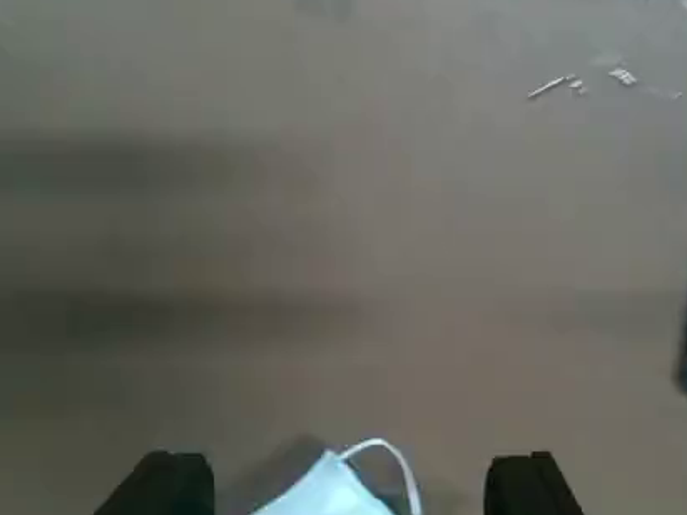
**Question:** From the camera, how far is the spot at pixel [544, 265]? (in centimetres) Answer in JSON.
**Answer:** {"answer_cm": 39.3}

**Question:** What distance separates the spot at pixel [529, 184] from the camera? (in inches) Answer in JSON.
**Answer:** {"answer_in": 14.9}

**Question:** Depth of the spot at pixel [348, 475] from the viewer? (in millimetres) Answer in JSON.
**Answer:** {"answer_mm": 405}

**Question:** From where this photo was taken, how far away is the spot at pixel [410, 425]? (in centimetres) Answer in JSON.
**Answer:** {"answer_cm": 42.4}

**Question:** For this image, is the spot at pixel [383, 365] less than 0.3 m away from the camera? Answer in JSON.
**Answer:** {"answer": false}

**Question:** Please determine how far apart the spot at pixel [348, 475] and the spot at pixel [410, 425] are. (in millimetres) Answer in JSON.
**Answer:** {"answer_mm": 52}

